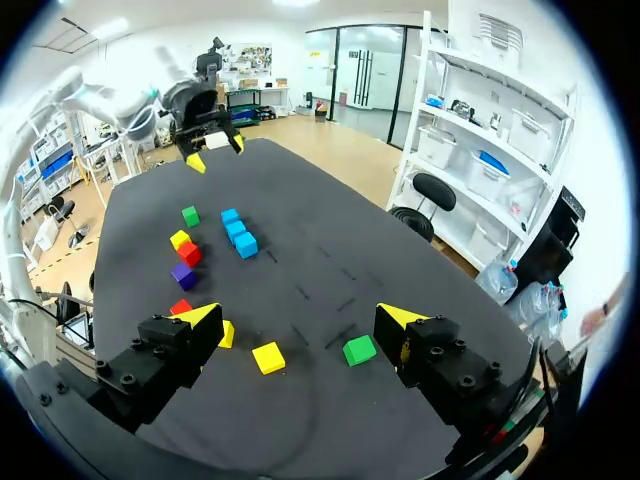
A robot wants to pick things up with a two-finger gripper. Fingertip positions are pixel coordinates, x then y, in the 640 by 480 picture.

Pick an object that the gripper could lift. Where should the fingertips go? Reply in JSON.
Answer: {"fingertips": [[173, 289], [198, 270]]}

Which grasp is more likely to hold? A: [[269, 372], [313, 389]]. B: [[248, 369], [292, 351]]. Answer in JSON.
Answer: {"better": "B", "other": "finger_hits_object"}

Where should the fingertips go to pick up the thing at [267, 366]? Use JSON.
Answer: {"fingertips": [[251, 367], [288, 353]]}

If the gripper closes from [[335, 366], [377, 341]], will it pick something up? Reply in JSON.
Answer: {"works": true}

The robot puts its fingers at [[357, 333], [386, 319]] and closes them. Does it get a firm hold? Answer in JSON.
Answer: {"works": false, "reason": "misses"}

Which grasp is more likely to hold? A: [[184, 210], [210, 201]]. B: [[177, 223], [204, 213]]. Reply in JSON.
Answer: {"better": "B", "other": "misses"}

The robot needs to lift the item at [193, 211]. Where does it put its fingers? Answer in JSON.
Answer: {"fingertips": [[181, 224], [201, 215]]}

